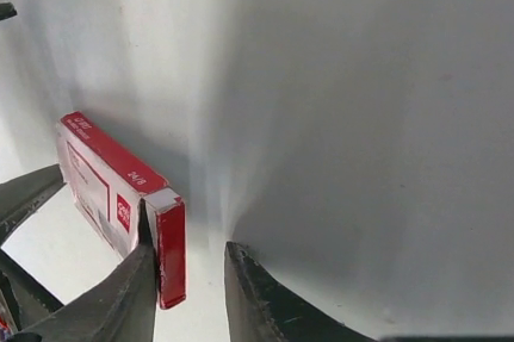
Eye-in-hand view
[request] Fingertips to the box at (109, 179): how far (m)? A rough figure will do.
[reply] 0.04 meters
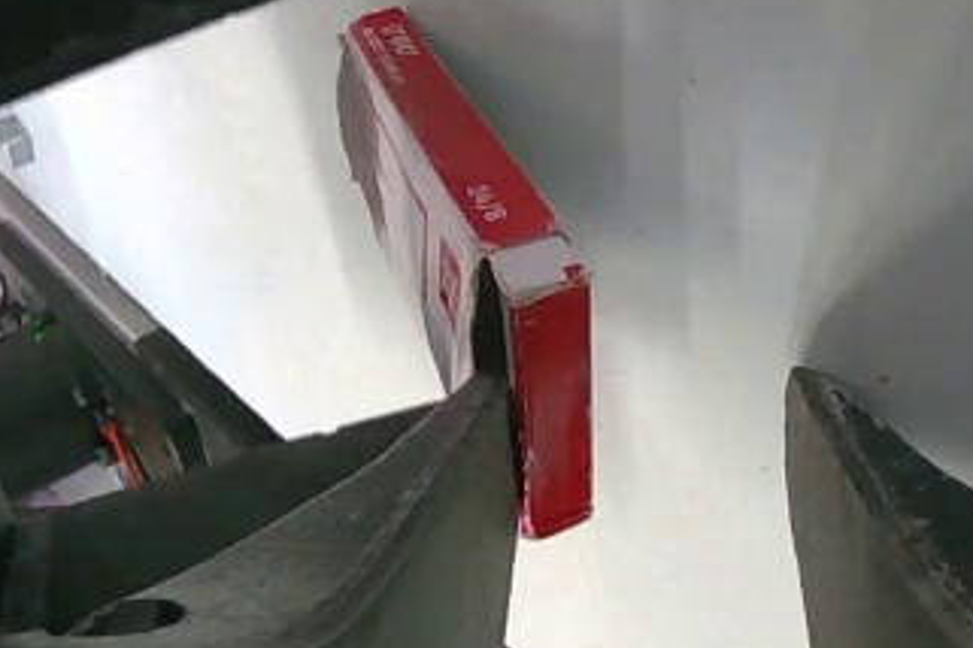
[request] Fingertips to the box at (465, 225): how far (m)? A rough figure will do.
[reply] 0.03 meters
